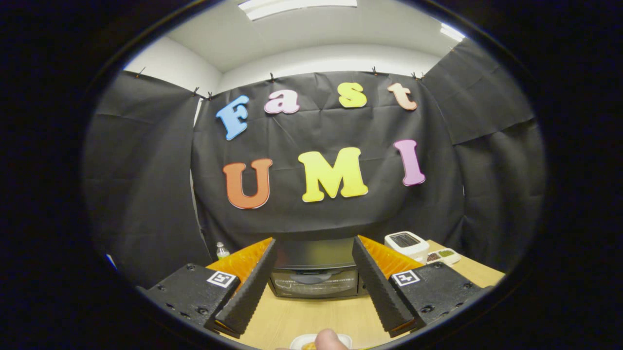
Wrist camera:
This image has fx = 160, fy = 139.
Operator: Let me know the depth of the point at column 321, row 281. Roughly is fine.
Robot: 35 cm
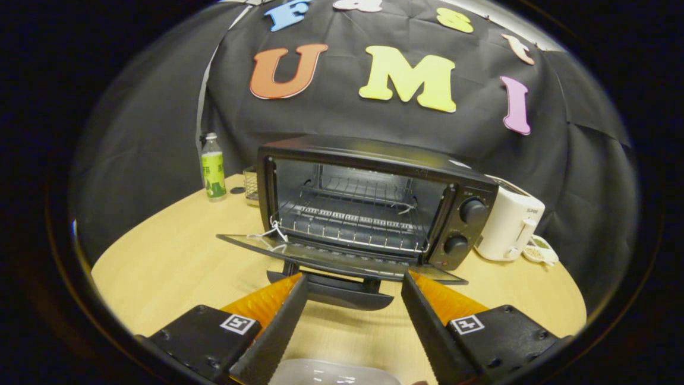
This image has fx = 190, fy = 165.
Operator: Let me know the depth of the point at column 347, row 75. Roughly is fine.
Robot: 57 cm
